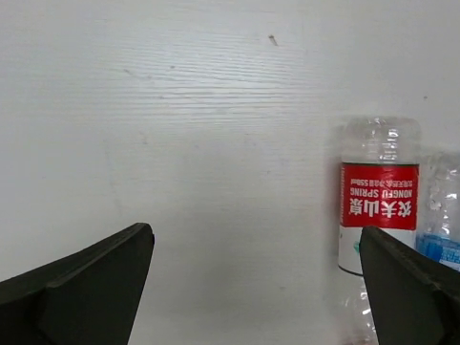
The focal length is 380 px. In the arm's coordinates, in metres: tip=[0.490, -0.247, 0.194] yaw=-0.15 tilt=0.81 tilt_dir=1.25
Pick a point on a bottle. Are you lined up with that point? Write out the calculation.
Bottle: pixel (380, 158)
Spot straight below the gripper: (225, 191)
Gap right in the image ≈ 0.115 m
Gap up in the image ≈ 0.029 m
Image right, in the arm's axes = (cos(yaw), sin(yaw)) = (cos(-0.15), sin(-0.15)) = (0.989, -0.149)
Image up, in the arm's axes = (-sin(yaw), cos(yaw)) = (0.149, 0.989)
Move = gap right · image right + gap up · image up = 0.115 · (0.989, -0.149) + 0.029 · (0.149, 0.989) = (0.118, 0.012) m
Goal = tip + move = (0.490, -0.247) + (0.118, 0.012) = (0.608, -0.235) m
Distance to move = √(0.118² + 0.012²) = 0.119 m
Lined up (within 0.02 m)? 0.119 ≥ 0.02, so no
